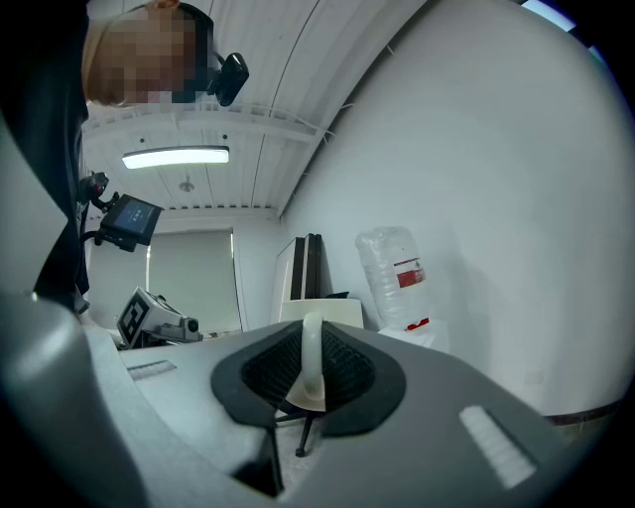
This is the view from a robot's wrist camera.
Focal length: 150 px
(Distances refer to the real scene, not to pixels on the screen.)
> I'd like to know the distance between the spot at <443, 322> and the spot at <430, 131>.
41.5 inches
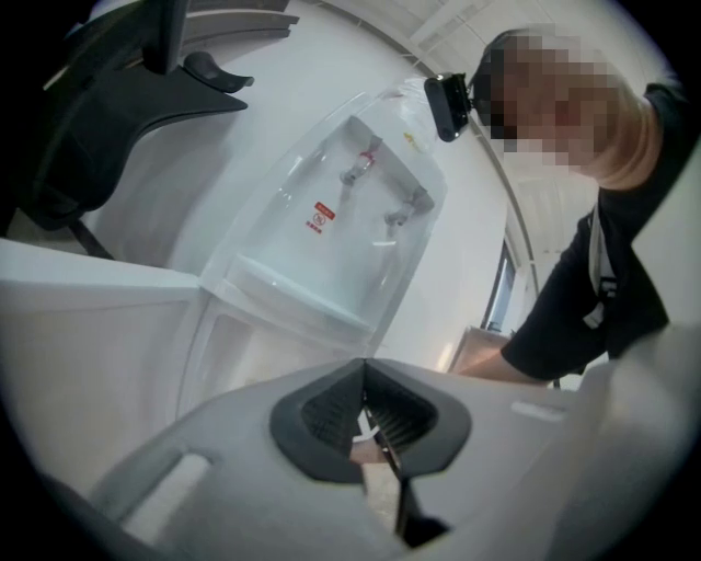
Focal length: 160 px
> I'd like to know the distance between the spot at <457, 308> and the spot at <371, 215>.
45.2 inches
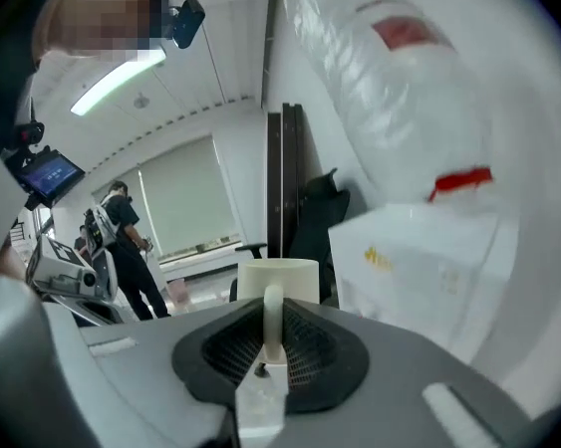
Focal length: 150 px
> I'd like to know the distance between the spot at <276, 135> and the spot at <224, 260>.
88.9 inches
